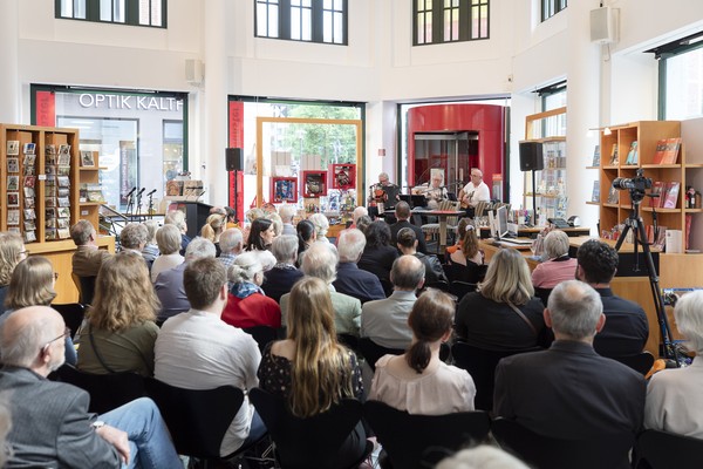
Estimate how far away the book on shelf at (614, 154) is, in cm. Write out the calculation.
Edge pixels: (614, 143), (614, 165)
Real size ≈ 29.2 cm
Size in pixels = 165 - 143 = 22 px
Focal length ≈ 720 px
Distance = focal length · real size / size in pixels = 720 · 29.2 / 22 = 955.6 cm
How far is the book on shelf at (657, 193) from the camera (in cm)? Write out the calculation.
Edge pixels: (658, 181), (653, 208)
Real size ≈ 32.0 cm
Size in pixels = √((658 - 653)² + (208 - 181)²) = 27 px
Distance = focal length · real size / size in pixels = 720 · 32.0 / 27 = 853.3 cm
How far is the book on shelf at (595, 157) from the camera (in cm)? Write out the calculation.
Edge pixels: (596, 145), (595, 166)
Real size ≈ 30.8 cm
Size in pixels = √((596 - 595)² + (166 - 145)²) = 21 px
Distance = focal length · real size / size in pixels = 720 · 30.8 / 21 = 1056.0 cm
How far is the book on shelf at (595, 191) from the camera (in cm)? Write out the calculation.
Edge pixels: (596, 179), (594, 202)
Real size ≈ 32.6 cm
Size in pixels = √((596 - 594)² + (202 - 179)²) = 23 px
Distance = focal length · real size / size in pixels = 720 · 32.6 / 23 = 1020.5 cm
